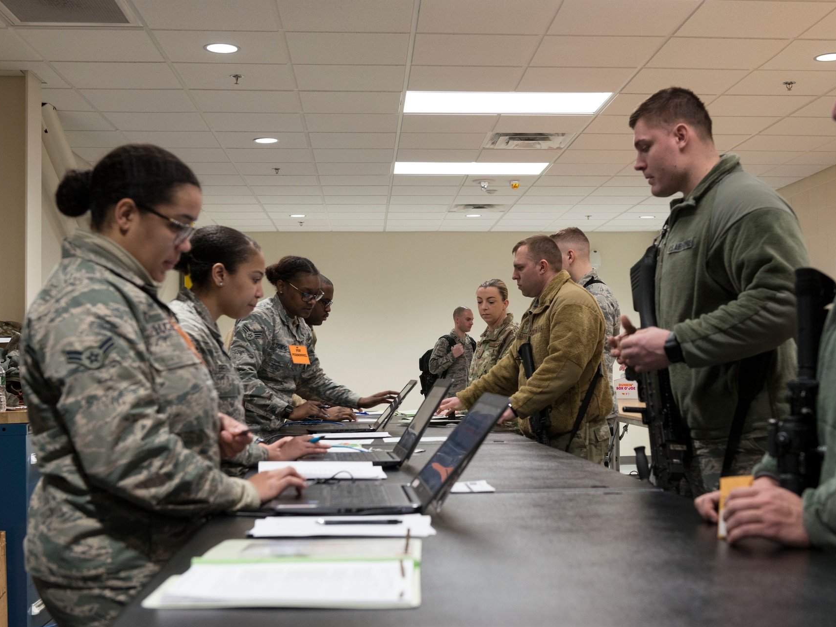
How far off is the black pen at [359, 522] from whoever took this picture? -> About 1.97 m.
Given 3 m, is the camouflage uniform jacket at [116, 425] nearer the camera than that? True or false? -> true
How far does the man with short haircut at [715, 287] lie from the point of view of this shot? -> Roughly 2.53 m from the viewpoint.
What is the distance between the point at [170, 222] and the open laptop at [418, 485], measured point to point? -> They're about 0.74 m apart.
